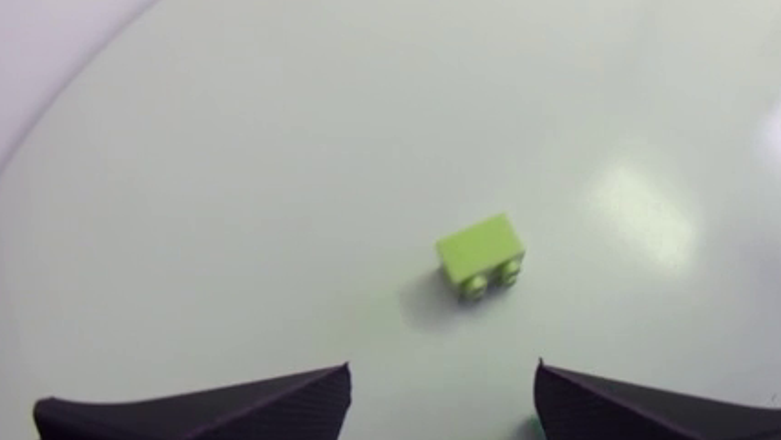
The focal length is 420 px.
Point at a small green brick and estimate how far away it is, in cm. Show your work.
Position in the image: (480, 252)
Edge pixels: (445, 275), (519, 243)
Size in the image = √((519 − 445)² + (275 − 243)²) = 81 px
True size ≈ 3.1 cm
Distance from the camera = focal length × true size ÷ size in the image = 420 × 3.1 ÷ 81 = 16.1 cm
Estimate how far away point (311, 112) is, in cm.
22.9
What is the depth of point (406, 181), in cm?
20.9
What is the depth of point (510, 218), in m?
0.198
